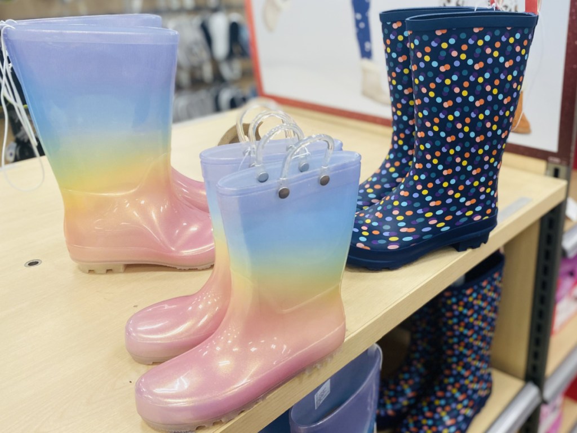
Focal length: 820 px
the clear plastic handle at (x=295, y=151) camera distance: 63 centimeters
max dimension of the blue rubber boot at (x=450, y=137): 27 centimeters
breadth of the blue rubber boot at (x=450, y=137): 9 centimeters
